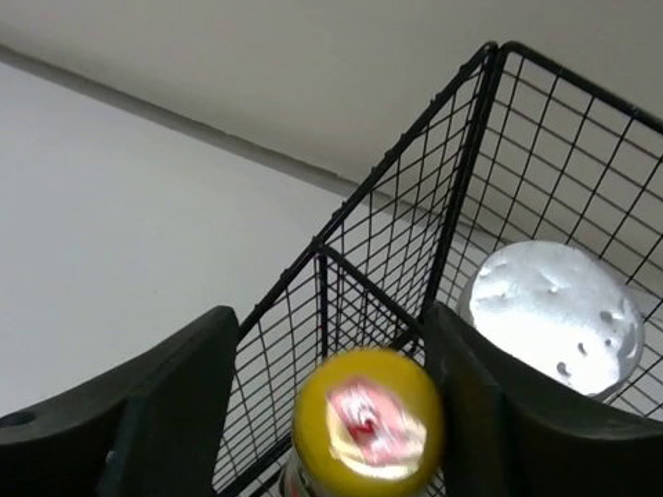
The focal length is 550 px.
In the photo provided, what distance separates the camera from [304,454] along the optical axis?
11.0 centimetres

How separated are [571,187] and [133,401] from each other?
1.173 ft

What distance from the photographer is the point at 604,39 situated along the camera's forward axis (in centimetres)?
29.4

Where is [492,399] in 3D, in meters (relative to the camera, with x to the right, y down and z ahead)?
(0.024, 0.023, 0.081)

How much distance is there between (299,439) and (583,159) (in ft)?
1.029

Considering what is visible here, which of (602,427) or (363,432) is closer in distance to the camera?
(602,427)

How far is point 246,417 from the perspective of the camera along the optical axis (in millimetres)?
340

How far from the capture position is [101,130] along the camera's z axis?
1.625 feet

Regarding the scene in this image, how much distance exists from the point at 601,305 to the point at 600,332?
10 millimetres

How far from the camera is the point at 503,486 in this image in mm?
74

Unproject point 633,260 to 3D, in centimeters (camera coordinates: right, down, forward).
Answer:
(22.3, 0.9, 39.4)

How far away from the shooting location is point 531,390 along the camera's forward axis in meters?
0.085

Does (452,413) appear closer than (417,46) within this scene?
Yes

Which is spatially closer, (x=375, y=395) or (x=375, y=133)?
(x=375, y=395)

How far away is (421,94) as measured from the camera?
0.378m

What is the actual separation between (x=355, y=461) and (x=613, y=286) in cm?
12.1

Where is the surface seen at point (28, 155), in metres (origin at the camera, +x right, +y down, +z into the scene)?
(-0.261, -0.081, 0.476)

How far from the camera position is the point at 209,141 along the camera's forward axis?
0.496 metres

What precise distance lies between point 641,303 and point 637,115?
28.6 centimetres

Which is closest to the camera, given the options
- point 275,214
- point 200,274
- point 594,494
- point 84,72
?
point 594,494

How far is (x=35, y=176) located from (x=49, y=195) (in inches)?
1.10

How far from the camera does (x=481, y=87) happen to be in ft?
0.642

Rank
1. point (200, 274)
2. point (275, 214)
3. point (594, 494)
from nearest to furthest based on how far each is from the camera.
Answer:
point (594, 494), point (200, 274), point (275, 214)
